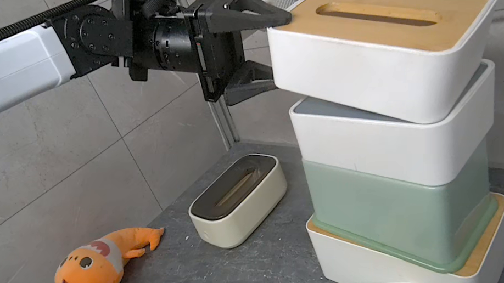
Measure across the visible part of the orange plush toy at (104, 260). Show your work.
Actual span ≈ 8.3 cm
Opposite edges: (88, 244), (121, 277)
Span in the image = √((121 - 88)² + (277 - 244)²) = 47 px
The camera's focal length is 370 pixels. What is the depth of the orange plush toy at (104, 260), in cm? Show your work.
Depth = focal length × actual span / span in the image = 370 × 8.3 / 47 = 65.3 cm
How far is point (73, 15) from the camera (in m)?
0.366
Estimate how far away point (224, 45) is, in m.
0.397
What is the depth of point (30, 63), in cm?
35.5
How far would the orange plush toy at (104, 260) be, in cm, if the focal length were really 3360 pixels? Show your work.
Depth = focal length × actual span / span in the image = 3360 × 8.3 / 47 = 593.4 cm
